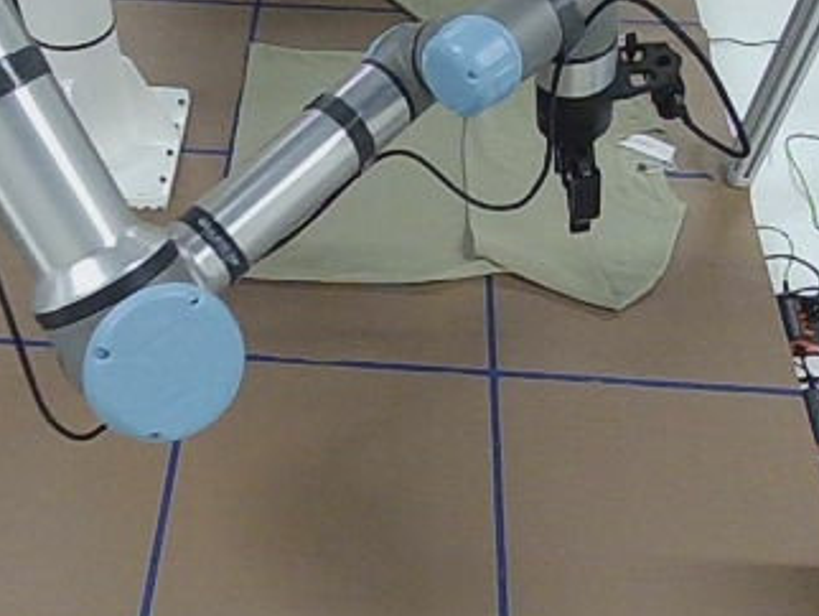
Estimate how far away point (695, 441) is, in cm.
118.0
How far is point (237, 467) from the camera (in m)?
1.154
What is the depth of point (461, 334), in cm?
127.1
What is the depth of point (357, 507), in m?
1.119
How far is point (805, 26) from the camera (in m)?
1.214
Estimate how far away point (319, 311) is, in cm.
129.8
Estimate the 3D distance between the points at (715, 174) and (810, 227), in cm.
22.8
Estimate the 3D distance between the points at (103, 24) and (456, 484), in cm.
77.1
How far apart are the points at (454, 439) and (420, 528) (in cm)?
13.5
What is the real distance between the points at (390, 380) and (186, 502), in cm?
30.8
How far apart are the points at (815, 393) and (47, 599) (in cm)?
104.5
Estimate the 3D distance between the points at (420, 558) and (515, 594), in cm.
11.2
